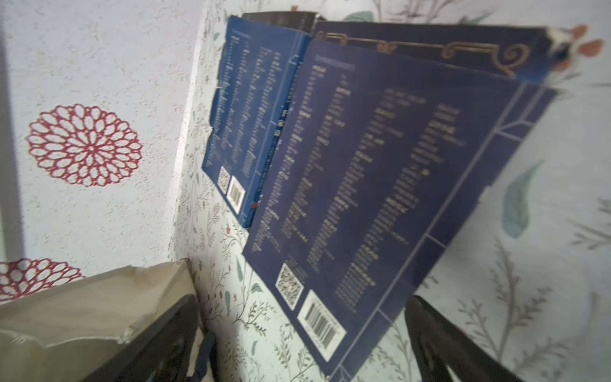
What's the camera depth reading for the spot at pixel (356, 188)? roughly 12.6cm
Depth to the spot at pixel (214, 173), please. roughly 28.6cm
From the camera's point of view, how much farther is the spot at pixel (336, 145) than the spot at pixel (543, 206)? roughly 4.7cm
Tell me the distance from the camera to the spot at pixel (487, 197). roughly 10.2cm
